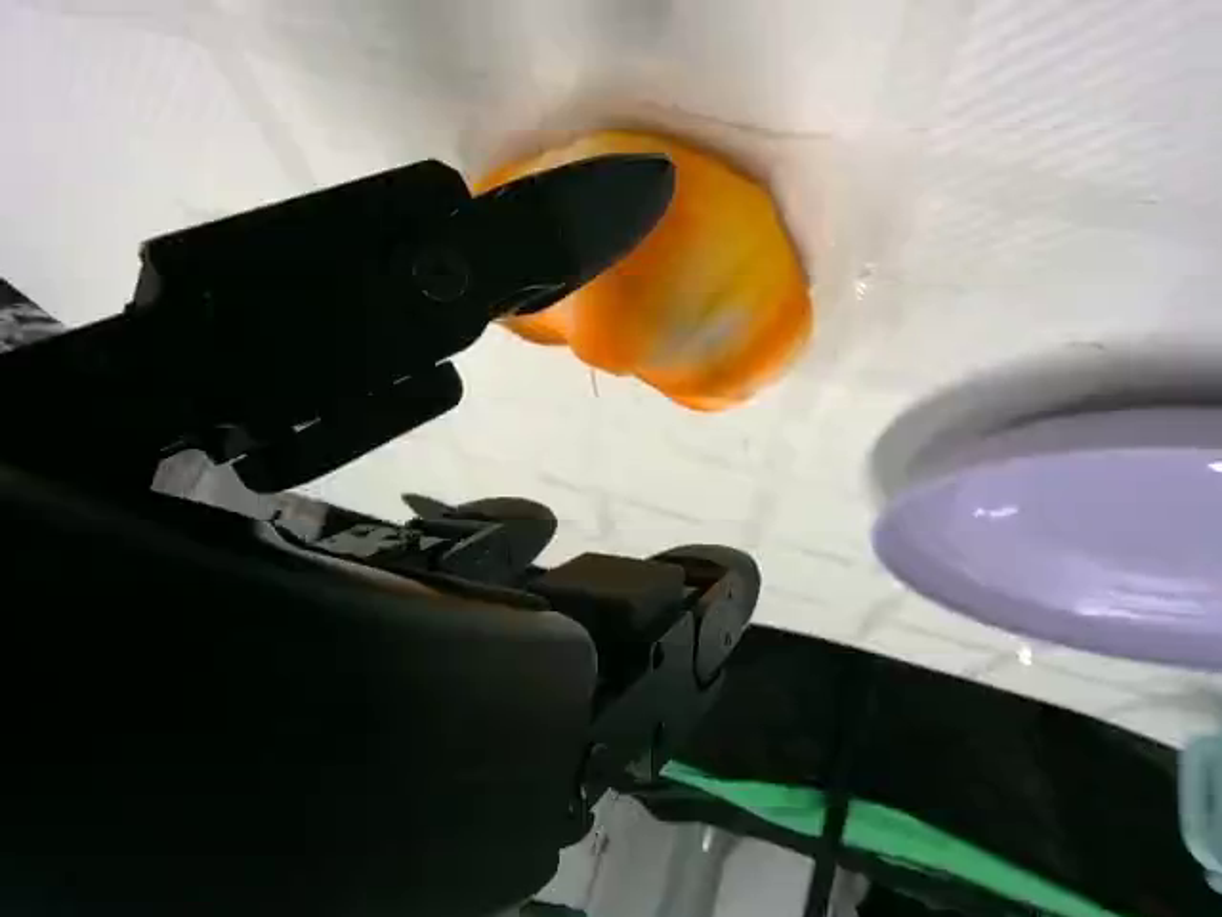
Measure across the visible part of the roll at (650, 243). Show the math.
Actual size ≈ 5.9 cm
Edge pixels: (597, 368), (694, 141)
Size in the image = √((694 - 597)² + (368 - 141)²) = 247 px
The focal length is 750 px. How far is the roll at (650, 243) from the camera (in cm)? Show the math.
Distance from the camera = focal length × actual size / size in the image = 750 × 5.9 / 247 = 17.9 cm
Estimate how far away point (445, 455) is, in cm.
43.8
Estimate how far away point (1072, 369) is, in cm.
21.1
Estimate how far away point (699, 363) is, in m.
0.191
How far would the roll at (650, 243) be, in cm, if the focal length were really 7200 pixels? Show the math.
Distance from the camera = focal length × actual size / size in the image = 7200 × 5.9 / 247 = 172.0 cm
